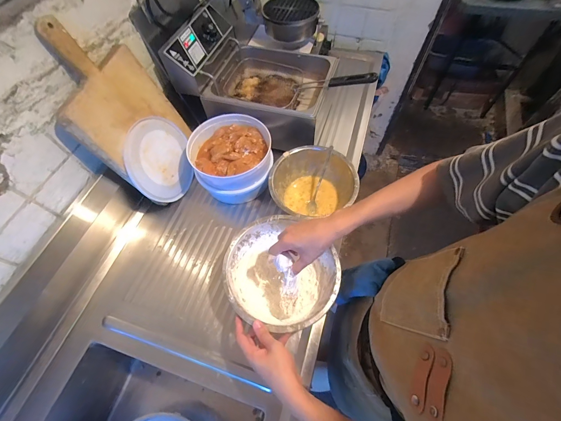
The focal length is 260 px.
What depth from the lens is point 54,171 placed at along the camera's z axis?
51.5 centimetres

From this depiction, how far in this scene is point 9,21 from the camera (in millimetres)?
399

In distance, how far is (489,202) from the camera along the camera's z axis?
0.32 meters

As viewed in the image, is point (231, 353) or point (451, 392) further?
point (231, 353)

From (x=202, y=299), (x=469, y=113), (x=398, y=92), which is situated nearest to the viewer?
(x=202, y=299)

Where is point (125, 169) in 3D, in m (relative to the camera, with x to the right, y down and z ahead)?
(-0.346, -0.092, 0.576)

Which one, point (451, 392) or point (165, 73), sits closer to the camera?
point (451, 392)

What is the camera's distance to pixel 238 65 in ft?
2.63

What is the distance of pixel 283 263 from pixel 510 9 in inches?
75.88

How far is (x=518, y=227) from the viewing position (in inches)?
9.41

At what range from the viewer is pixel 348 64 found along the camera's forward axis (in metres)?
1.03

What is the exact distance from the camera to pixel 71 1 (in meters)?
0.47

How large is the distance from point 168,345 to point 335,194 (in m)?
0.53

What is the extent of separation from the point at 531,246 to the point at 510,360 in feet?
0.31

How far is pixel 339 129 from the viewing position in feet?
2.96

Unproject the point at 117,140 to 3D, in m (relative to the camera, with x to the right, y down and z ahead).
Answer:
(-0.349, -0.150, 0.554)

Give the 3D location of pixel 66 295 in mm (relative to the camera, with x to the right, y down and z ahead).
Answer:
(-551, 218, 663)

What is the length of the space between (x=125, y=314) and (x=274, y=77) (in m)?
0.79

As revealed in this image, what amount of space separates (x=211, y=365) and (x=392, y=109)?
1.40 meters

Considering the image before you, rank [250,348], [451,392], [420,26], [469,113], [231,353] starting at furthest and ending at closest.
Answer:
[469,113] → [420,26] → [231,353] → [250,348] → [451,392]

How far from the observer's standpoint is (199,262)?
0.65 metres

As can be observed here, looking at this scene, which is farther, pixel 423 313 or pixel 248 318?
pixel 248 318

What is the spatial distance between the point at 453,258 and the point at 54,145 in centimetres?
70.0
